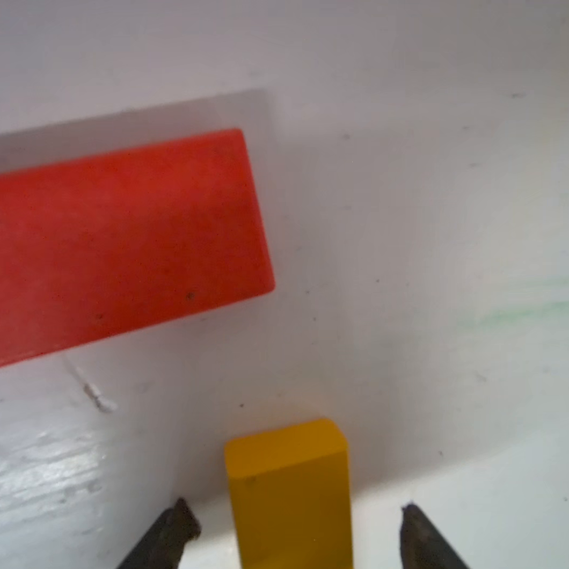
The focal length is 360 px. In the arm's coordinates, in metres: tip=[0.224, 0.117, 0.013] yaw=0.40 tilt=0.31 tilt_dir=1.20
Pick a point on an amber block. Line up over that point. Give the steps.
Amber block: pixel (291, 530)
Spot straight below the gripper: (285, 526)
Gap right in the picture ~ -0.001 m
Gap up in the picture ~ 0.008 m
Picture right, in the arm's axes = (cos(yaw), sin(yaw)) = (cos(0.40), sin(0.40)) = (0.921, 0.389)
Picture up, in the arm's axes = (-sin(yaw), cos(yaw)) = (-0.389, 0.921)
Move = gap right * picture right + gap up * picture up = -0.001 * (0.921, 0.389) + 0.008 * (-0.389, 0.921) = (-0.004, 0.007) m
New position = tip + move = (0.224, 0.117) + (-0.004, 0.007) = (0.220, 0.124) m
Distance to move = sqrt((-0.004)**2 + 0.007**2) = 0.008 m
Lined up already (within 0.02 m)? 0.008 < 0.02, so yes
